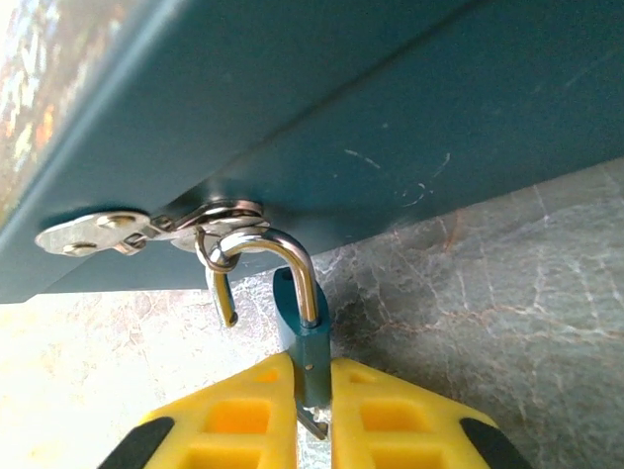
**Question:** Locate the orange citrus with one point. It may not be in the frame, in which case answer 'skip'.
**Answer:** skip

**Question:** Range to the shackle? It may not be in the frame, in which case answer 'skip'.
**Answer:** 0.075 m.

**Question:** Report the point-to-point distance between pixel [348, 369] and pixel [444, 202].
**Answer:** 0.041 m.

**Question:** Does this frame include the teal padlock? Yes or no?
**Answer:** Yes.

